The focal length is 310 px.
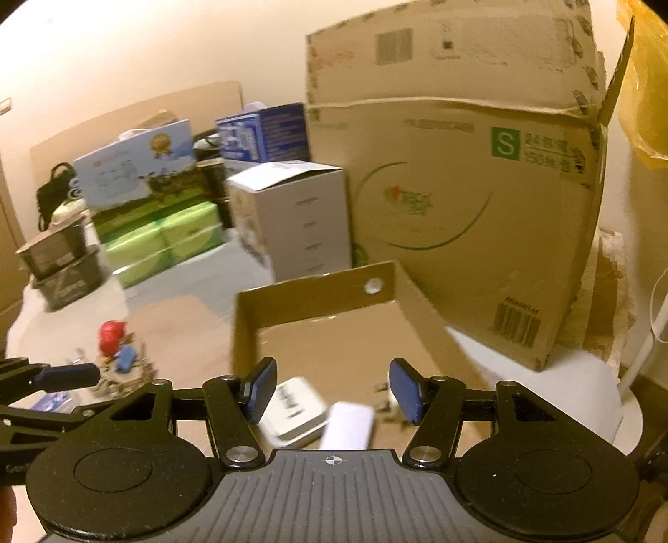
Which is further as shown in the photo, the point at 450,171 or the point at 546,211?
the point at 450,171

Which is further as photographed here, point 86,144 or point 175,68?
point 175,68

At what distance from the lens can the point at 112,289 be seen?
56.6 centimetres

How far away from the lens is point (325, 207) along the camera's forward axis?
1.366ft

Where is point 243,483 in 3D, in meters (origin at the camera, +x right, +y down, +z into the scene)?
(-0.016, 0.036, 0.048)

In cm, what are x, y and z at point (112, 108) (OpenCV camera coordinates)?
(-120.1, -98.9, 118.5)

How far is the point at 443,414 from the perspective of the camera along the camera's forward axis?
72 millimetres

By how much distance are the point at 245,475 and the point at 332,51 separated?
45.7 cm

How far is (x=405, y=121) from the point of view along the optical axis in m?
0.297

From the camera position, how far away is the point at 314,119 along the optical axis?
0.416 m

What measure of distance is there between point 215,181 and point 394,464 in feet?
2.481

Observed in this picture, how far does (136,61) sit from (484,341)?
6.640ft

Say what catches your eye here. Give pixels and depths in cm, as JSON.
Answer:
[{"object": "charger", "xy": [297, 407], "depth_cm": 27.0}]

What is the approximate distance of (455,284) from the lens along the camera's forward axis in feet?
1.138

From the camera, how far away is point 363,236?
1.464 feet

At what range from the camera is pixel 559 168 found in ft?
0.641

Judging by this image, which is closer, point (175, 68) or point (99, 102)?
point (99, 102)

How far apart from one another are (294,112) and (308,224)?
0.215 metres
